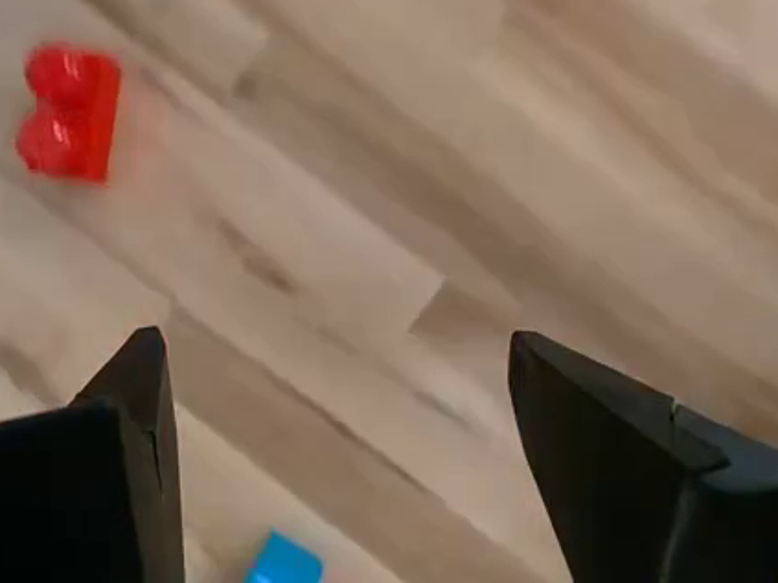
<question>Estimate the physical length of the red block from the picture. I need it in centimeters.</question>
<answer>6.2</answer>
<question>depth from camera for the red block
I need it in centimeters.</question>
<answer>27.7</answer>
